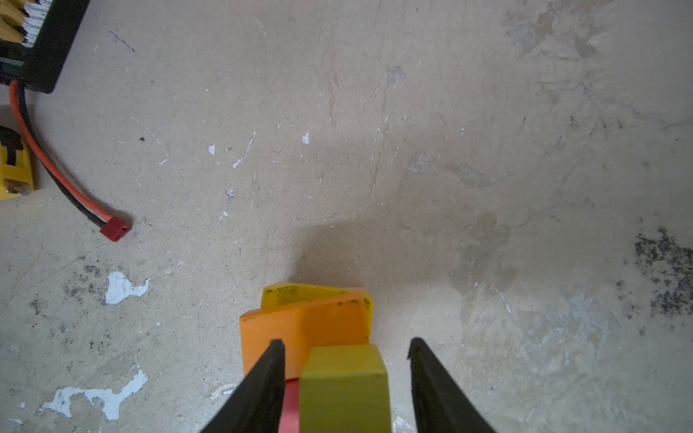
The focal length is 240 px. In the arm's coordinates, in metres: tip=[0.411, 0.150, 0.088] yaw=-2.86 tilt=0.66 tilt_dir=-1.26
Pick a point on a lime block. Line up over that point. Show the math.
Lime block: pixel (343, 386)
Spot straight below the gripper: (343, 354)
Error right in the image ≈ 0.000 m
Error up in the image ≈ -0.004 m
Image right, in the arm's axes = (cos(yaw), sin(yaw)) = (cos(-2.86), sin(-2.86)) = (-0.961, -0.278)
Image up, in the arm's axes = (-sin(yaw), cos(yaw)) = (0.278, -0.961)
Move = error right × image right + error up × image up = 0.000 × (-0.961, -0.278) + (-0.004) × (0.278, -0.961) = (-0.001, 0.004) m
Target = tip + move = (0.411, 0.150) + (-0.001, 0.004) = (0.410, 0.154) m
Distance to move = √((-0.001)² + 0.004²) = 0.004 m
Lined up already (within 0.02 m)? 0.004 < 0.02, so yes
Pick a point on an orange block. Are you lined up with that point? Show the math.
Orange block: pixel (303, 329)
Spot straight below the gripper: (343, 354)
Error right in the image ≈ -0.018 m
Error up in the image ≈ 0.005 m
Image right, in the arm's axes = (cos(yaw), sin(yaw)) = (cos(-2.86), sin(-2.86)) = (-0.961, -0.278)
Image up, in the arm's axes = (-sin(yaw), cos(yaw)) = (0.278, -0.961)
Move = error right × image right + error up × image up = -0.018 × (-0.961, -0.278) + 0.005 × (0.278, -0.961) = (0.019, 0.000) m
Target = tip + move = (0.411, 0.150) + (0.019, 0.000) = (0.430, 0.150) m
Distance to move = √(0.019² + 0.000²) = 0.019 m
Lined up (within 0.02 m)? 0.019 < 0.02, so yes
